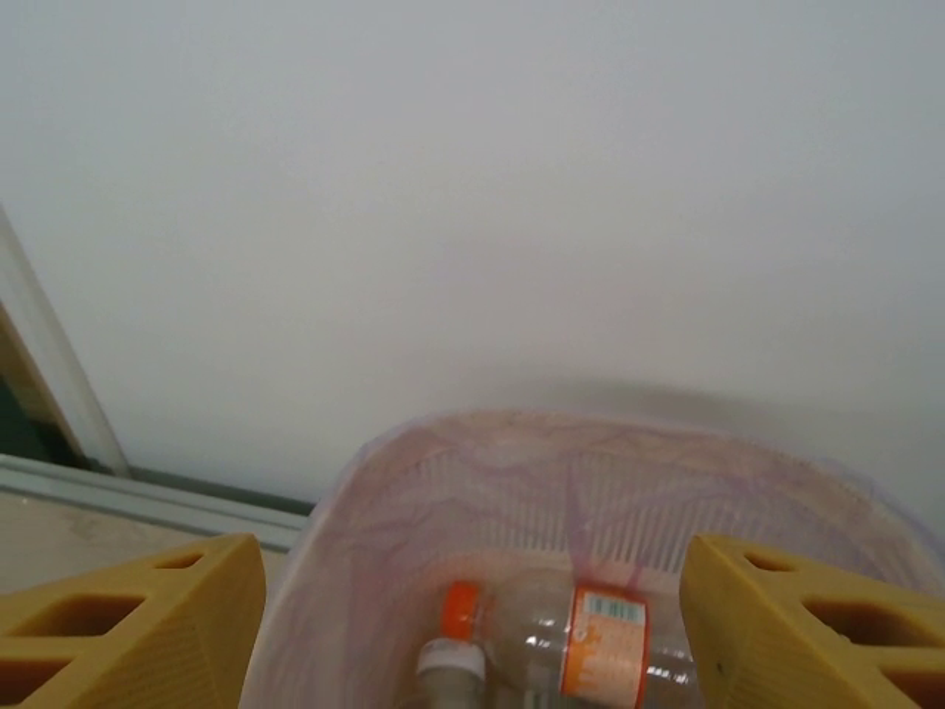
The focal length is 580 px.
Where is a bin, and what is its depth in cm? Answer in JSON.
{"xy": [442, 443], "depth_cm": 29.4}
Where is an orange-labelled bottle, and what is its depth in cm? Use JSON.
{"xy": [606, 643], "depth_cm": 30.9}
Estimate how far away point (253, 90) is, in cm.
41.6
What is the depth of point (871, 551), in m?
0.246
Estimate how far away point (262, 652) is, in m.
0.199
